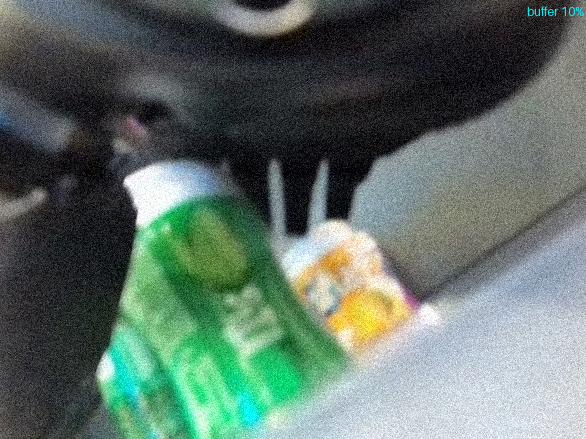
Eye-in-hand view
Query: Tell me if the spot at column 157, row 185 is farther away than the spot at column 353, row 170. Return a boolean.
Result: false
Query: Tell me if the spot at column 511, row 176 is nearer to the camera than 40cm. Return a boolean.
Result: true
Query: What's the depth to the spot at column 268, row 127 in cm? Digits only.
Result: 6.3
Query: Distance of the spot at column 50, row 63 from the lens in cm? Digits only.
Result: 5.0
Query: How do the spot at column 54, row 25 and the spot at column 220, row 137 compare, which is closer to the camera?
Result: spot at column 54, row 25
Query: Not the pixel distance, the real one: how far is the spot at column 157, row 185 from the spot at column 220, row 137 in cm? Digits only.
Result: 2.5
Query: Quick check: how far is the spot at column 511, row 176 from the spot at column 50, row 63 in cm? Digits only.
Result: 28.1
